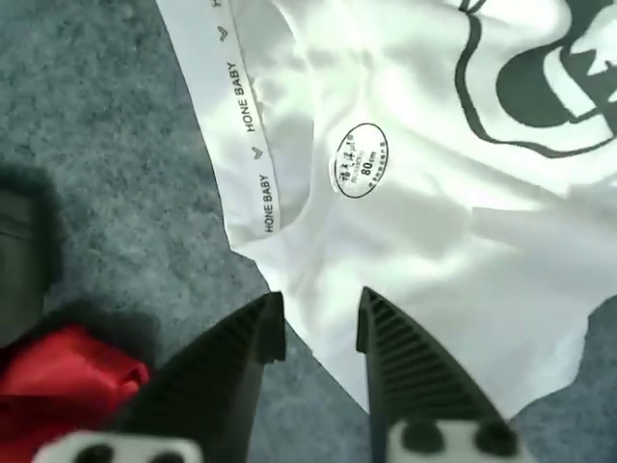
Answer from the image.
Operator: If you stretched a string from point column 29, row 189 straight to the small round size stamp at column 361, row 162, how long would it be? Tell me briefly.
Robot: approx 151 millimeters
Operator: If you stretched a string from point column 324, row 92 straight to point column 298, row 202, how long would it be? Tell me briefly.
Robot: approx 49 millimeters
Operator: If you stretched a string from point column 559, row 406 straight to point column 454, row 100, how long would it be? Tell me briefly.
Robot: approx 181 millimeters
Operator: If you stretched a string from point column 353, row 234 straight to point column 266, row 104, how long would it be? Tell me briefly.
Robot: approx 70 millimeters
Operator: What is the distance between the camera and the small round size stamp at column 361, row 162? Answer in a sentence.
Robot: It's about 192 millimeters away.
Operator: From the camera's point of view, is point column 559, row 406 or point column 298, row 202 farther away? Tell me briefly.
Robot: Point column 559, row 406.
